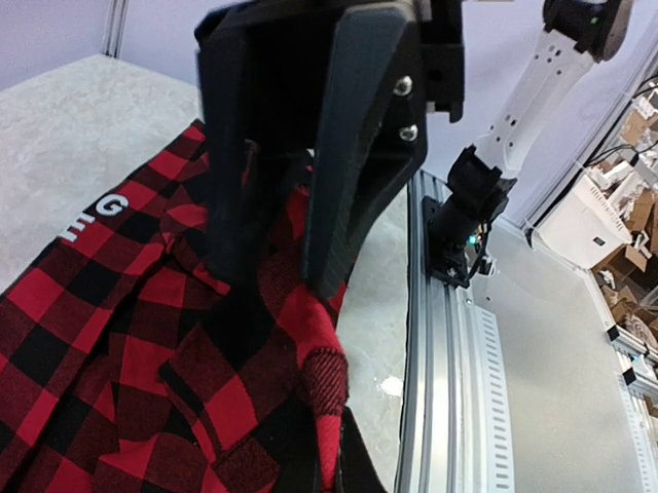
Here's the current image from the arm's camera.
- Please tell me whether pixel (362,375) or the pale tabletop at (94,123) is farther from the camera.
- the pale tabletop at (94,123)
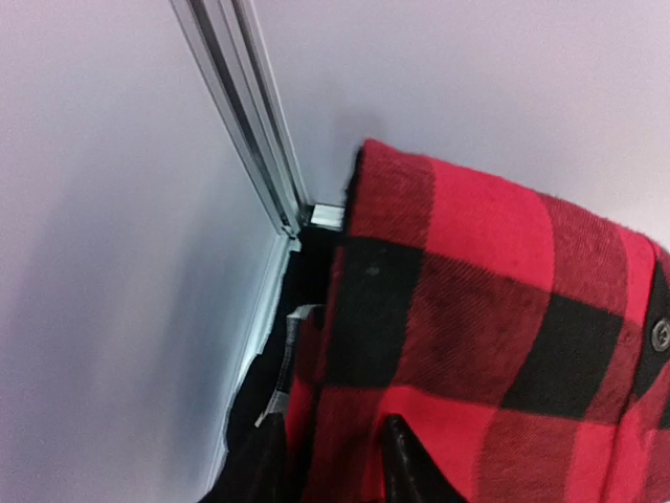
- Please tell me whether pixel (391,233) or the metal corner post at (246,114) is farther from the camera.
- the metal corner post at (246,114)
